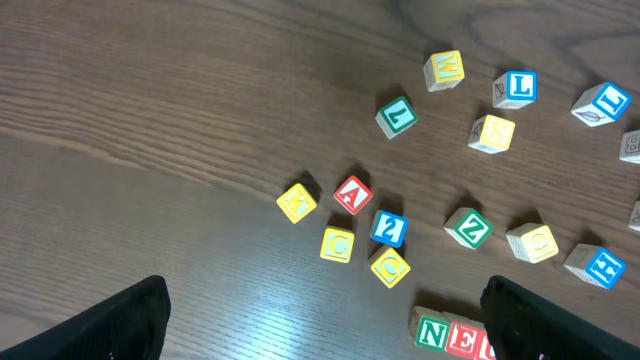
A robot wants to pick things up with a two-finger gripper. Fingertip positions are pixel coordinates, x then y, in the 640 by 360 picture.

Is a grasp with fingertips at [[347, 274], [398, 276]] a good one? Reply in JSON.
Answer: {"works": false, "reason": "finger_hits_object"}

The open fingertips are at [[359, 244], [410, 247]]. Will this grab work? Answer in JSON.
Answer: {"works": true}

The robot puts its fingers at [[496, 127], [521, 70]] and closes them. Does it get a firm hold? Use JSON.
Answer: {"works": false, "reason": "blocked"}

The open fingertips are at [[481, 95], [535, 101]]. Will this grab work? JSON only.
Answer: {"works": true}

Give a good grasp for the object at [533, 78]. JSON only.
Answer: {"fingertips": [[486, 70], [533, 115]]}

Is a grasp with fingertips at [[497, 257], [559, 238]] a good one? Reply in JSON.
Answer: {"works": true}

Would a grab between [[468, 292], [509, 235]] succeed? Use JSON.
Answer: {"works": false, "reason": "finger_hits_object"}

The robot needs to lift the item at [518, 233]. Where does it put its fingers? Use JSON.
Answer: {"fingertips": [[496, 244], [555, 236]]}

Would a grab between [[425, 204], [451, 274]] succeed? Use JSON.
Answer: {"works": false, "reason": "slips"}

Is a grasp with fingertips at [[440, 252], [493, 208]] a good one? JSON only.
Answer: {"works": true}

